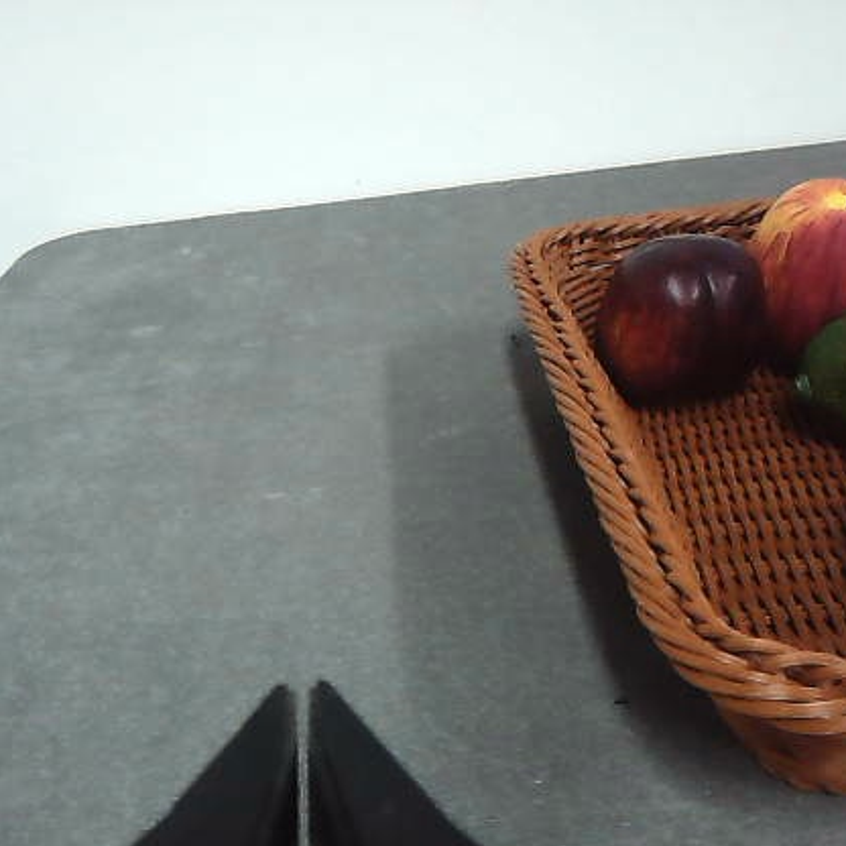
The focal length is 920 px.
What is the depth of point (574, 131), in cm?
67.2
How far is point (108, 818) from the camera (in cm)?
25.5
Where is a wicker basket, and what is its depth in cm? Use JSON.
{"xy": [733, 513], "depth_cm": 31.1}
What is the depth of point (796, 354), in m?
0.363
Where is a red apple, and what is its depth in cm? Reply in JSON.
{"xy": [680, 320], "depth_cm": 34.1}
